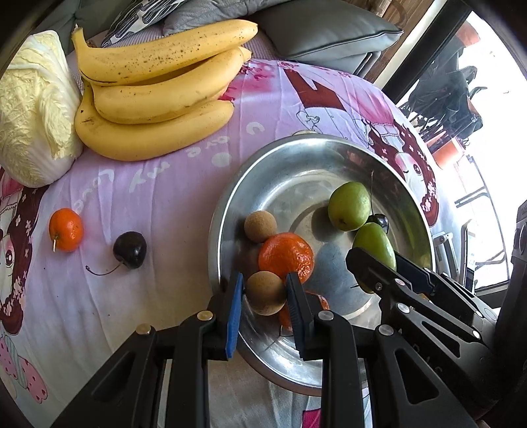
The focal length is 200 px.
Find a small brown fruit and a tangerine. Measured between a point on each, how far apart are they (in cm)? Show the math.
Small brown fruit: at (266, 293), depth ~ 11.2 cm
Tangerine: at (284, 253), depth ~ 13.5 cm
Difference in the image plane ~ 2.4 cm
Depth difference = 13.5 - 11.2 = 2.3 cm
Straight-line distance = sqrt(difference in the image plane**2 + depth difference**2) = sqrt(2.4**2 + 2.3**2) = 3.3 cm
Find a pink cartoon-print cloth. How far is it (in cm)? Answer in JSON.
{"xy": [171, 191], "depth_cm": 16.1}
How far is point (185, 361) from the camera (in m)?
0.053
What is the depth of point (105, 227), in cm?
13.6
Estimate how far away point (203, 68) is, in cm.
14.1
